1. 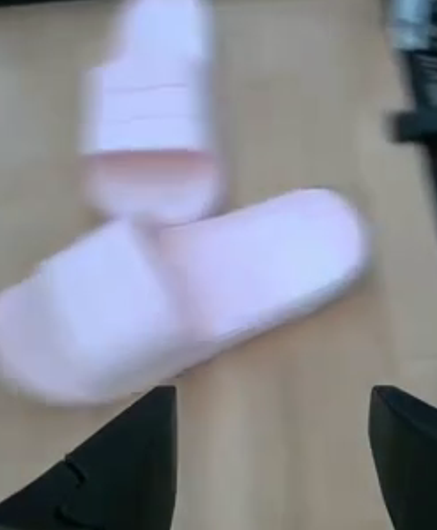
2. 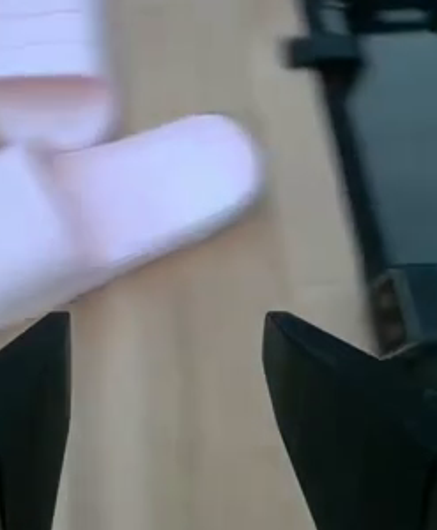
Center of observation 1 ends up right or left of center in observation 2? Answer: left
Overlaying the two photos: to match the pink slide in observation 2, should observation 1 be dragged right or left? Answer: left
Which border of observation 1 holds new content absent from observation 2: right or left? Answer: left
